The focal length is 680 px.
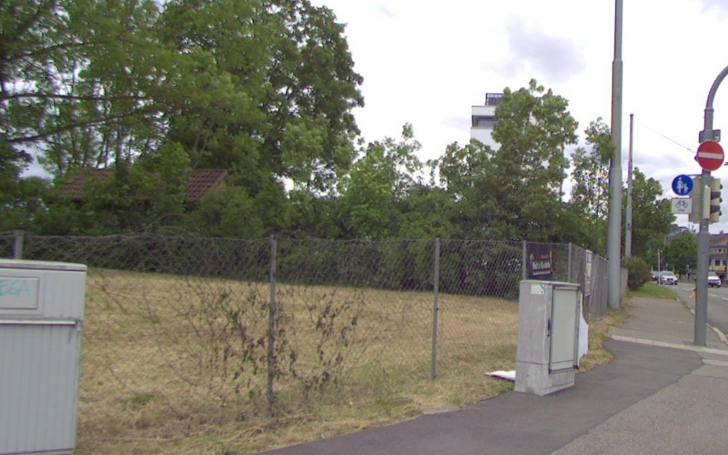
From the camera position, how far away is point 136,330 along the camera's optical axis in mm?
9053

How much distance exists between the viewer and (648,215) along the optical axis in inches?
1908

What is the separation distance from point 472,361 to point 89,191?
20.2 metres

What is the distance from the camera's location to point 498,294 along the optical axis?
781 inches

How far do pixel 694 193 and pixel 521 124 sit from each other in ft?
34.8

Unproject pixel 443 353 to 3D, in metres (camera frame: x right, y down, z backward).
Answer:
(1.00, 1.51, -8.34)

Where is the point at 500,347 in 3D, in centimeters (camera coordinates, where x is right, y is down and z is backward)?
(189, 159, -916)

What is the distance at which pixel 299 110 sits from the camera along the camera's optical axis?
32.4m

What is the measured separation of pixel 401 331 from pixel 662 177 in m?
45.0

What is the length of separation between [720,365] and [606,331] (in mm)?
3809

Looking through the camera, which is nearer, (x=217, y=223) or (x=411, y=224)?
(x=411, y=224)

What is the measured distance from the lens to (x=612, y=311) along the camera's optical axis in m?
18.4

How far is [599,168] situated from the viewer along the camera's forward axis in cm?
2061

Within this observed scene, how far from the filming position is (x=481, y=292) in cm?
2015

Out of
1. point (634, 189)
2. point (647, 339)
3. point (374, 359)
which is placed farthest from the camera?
point (634, 189)

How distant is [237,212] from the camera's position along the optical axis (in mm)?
22302

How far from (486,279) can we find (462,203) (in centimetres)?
236

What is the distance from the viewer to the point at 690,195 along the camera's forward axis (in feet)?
42.6

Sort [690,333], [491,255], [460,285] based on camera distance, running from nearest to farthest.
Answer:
[690,333] < [491,255] < [460,285]

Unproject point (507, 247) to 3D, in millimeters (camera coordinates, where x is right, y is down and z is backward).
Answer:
(4164, 564, -19242)

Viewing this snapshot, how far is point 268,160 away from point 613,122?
53.2 ft

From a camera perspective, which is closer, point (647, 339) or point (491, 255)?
point (647, 339)

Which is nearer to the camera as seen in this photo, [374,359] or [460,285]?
[374,359]
